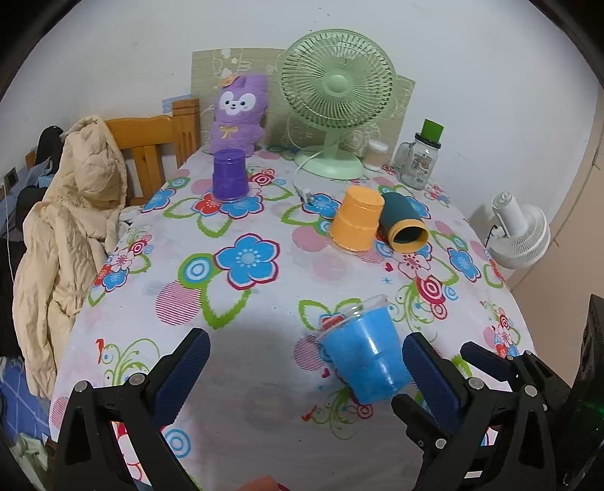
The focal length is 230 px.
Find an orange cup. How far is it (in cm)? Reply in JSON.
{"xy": [353, 229], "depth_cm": 29.9}
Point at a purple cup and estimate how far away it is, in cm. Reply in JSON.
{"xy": [229, 178], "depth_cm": 34.3}
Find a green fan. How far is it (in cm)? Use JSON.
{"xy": [336, 77], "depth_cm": 29.8}
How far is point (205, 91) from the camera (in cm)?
45.3
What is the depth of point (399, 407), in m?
0.12
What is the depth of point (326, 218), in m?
0.38
